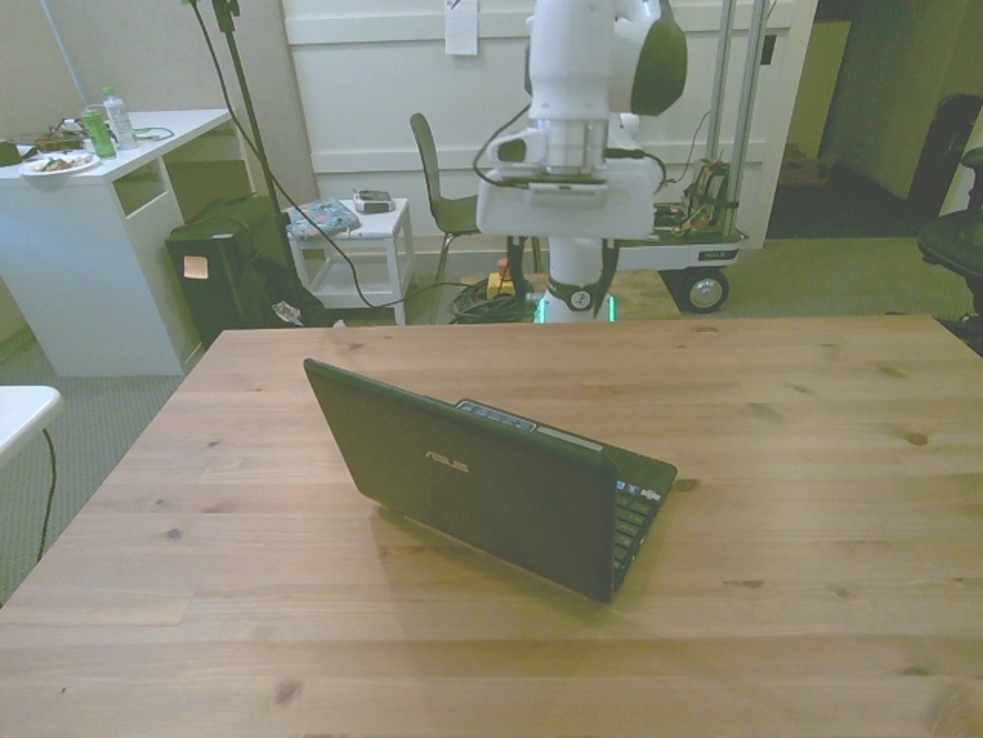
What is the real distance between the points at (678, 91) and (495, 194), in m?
0.234
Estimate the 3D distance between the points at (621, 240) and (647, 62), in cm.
18.8
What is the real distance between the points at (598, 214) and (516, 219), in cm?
9.0
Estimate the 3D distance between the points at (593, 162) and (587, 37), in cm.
11.4
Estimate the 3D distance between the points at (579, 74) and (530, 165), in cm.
9.8
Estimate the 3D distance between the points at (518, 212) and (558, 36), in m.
0.177
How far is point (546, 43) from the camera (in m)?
0.585
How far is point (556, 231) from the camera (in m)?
0.675
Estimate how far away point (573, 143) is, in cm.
61.0
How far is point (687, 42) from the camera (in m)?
0.650
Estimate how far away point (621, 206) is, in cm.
65.6
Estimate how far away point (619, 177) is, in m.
0.643
